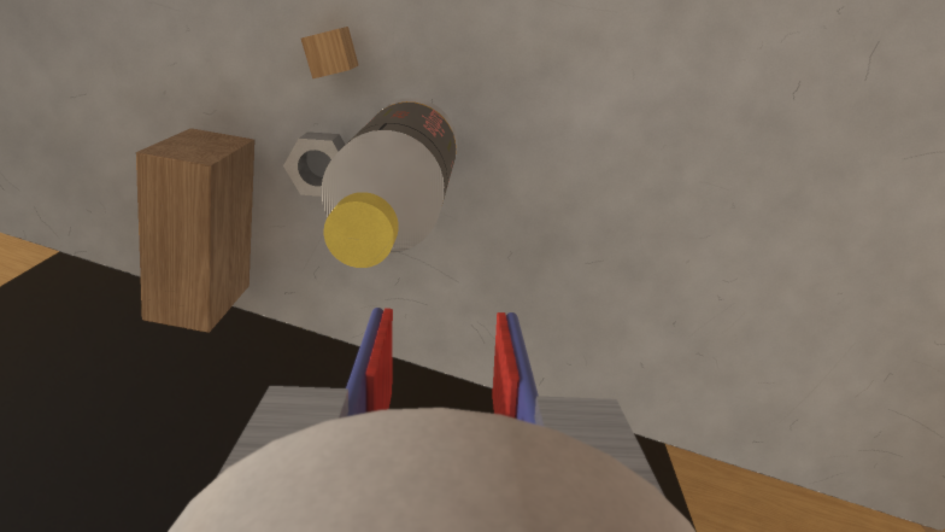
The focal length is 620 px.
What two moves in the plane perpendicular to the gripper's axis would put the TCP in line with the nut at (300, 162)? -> Left 100 mm, up 7 mm.
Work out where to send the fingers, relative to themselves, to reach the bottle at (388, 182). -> Left 27 mm, up 17 mm, forward 138 mm.
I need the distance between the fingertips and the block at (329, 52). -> 276 mm.
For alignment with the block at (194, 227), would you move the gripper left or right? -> Left.
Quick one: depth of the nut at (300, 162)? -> 418 mm.
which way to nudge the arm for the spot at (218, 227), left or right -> Left.
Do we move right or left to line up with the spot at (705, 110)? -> Right.
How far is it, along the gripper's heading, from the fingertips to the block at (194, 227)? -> 225 mm.
